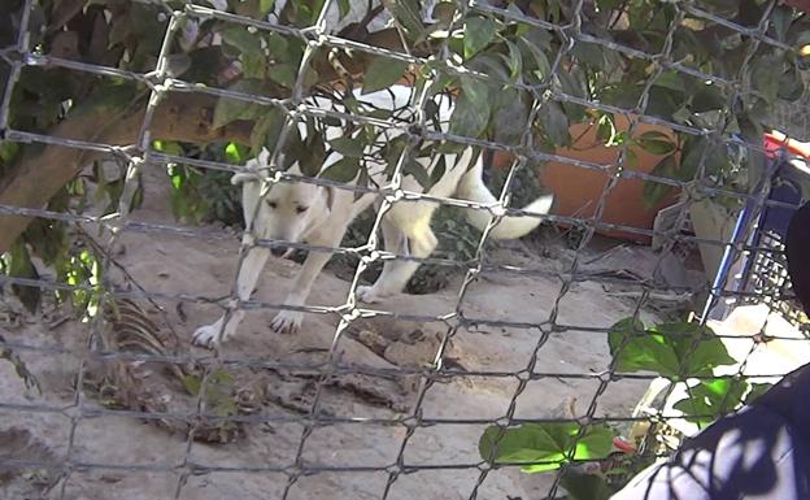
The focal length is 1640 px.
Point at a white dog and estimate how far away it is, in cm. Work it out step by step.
Pixel: (342, 208)
Opposite edges: (194, 335), (549, 195)
Apparent size = √((549 − 194)² + (335 − 195)²) = 382 px
True size ≈ 87.6 cm
Depth = focal length × true size ÷ apparent size = 1640 × 87.6 ÷ 382 = 376.1 cm
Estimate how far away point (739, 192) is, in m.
2.25
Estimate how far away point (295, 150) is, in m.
2.05
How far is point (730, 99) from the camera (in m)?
2.16
